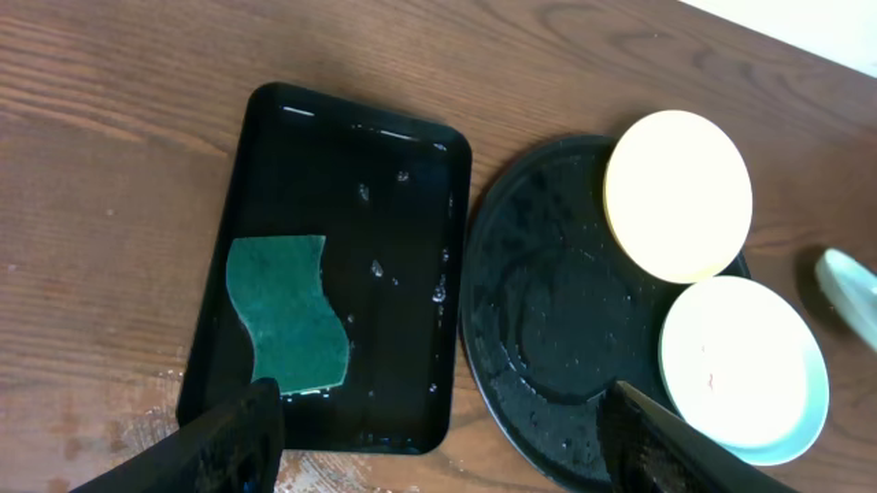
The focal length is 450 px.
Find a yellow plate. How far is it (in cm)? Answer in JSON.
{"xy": [680, 195], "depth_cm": 49.4}
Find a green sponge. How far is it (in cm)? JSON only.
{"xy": [287, 314], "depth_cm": 34.5}
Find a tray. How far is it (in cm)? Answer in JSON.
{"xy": [550, 315], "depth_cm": 42.8}
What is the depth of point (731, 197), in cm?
49.5
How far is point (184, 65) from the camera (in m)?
0.368
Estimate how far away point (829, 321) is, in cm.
56.7
